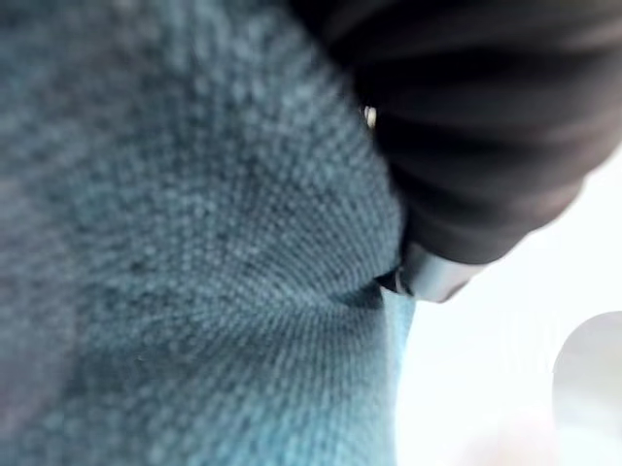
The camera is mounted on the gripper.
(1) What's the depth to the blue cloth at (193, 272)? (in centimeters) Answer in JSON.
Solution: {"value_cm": 5.8}
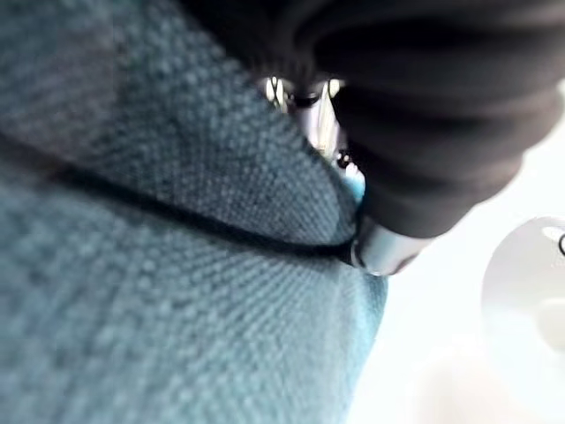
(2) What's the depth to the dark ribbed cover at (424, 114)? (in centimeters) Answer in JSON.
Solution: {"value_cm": 4.9}
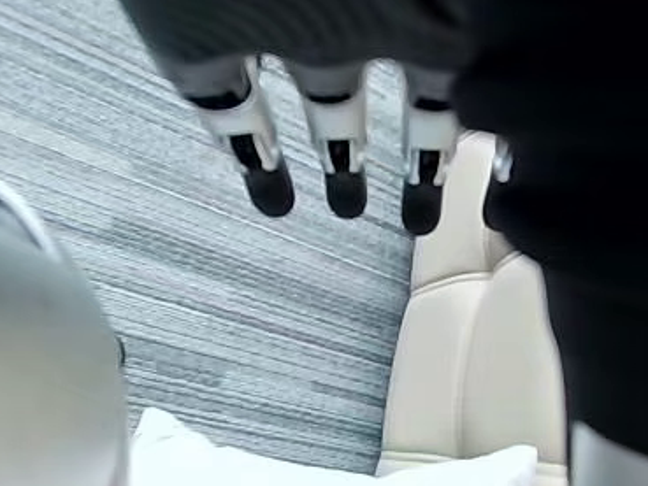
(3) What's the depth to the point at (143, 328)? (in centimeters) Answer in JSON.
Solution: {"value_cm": 51.6}
